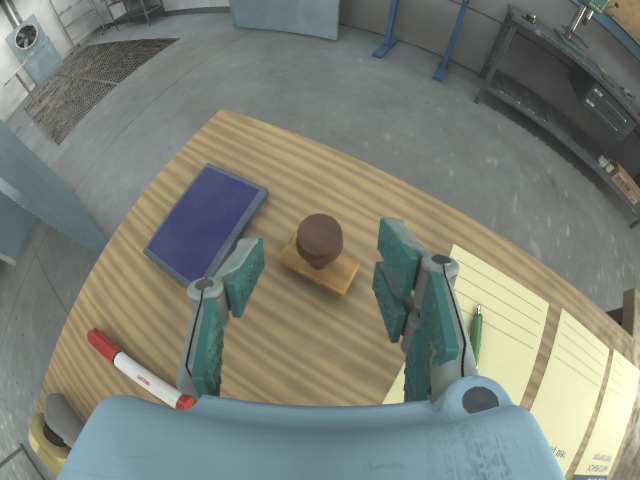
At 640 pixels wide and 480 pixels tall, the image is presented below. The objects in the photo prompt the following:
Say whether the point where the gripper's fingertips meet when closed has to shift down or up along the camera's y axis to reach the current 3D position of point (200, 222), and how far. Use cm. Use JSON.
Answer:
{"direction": "up", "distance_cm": 3.1}

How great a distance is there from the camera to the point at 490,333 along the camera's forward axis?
0.204 m

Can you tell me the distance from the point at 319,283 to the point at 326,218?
0.069 m

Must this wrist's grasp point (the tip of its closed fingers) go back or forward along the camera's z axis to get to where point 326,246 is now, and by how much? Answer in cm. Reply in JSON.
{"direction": "forward", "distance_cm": 2.8}

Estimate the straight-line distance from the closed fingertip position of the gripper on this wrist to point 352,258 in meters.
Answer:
0.108

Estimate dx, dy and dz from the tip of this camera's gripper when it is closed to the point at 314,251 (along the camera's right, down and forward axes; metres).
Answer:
(-0.003, -0.007, 0.027)

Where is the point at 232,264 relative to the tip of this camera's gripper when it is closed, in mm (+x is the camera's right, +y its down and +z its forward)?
(-38, -3, -20)

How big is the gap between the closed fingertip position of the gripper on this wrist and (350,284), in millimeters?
102

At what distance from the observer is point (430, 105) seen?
1.704 metres

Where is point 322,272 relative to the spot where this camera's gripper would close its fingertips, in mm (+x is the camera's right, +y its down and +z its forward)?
(2, 12, 78)

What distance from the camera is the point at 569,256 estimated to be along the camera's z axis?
1.245 m

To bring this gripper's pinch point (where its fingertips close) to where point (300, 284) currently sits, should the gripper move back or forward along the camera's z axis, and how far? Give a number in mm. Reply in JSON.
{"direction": "forward", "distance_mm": 95}

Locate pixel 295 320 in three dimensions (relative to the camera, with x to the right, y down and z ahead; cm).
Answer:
(-2.1, 6.8, 21.3)

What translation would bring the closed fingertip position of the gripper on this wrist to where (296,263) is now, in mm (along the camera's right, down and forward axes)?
(-19, 5, 81)

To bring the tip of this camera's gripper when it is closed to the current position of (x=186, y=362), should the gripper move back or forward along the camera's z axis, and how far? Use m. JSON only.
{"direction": "back", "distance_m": 0.071}

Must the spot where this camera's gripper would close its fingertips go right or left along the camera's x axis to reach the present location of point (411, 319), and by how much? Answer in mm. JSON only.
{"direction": "right", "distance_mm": 37}

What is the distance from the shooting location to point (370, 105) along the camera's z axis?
1.668m

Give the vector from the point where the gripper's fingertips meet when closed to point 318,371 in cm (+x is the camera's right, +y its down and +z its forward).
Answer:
(-0.1, 9.4, 6.7)

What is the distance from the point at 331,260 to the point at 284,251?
2.35 inches
